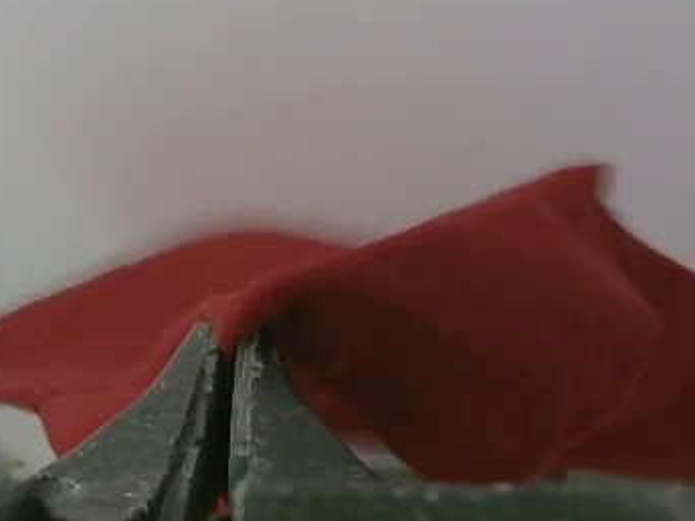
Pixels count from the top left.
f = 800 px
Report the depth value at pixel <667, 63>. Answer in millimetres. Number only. 496
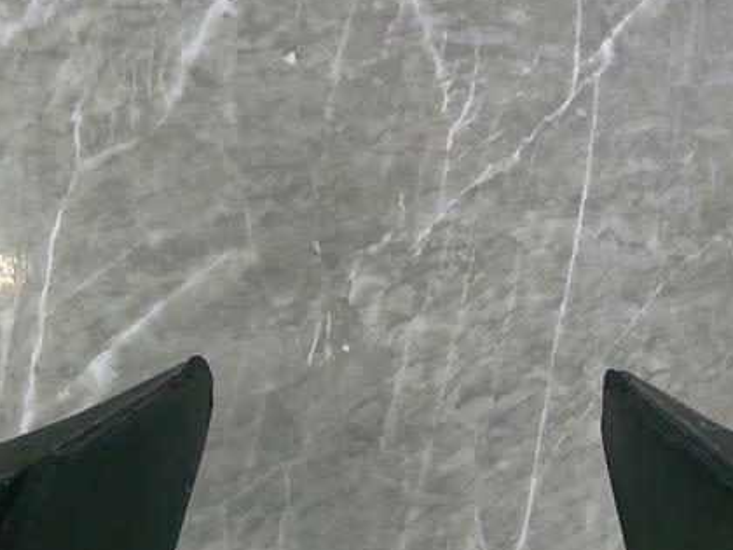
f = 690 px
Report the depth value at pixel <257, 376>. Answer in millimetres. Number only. 352
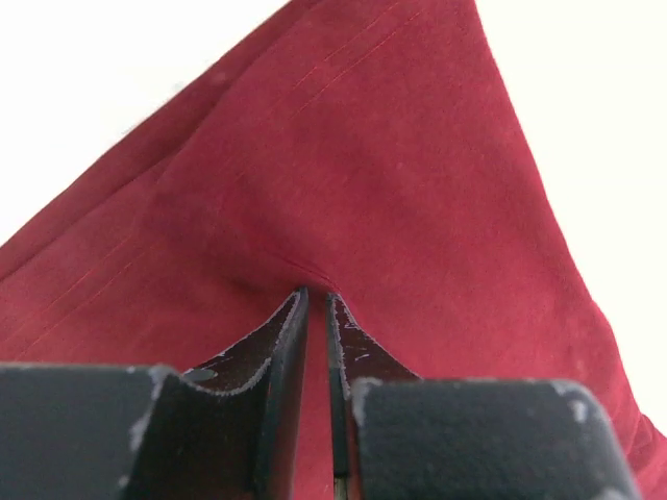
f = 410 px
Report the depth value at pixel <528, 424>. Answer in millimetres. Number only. 31
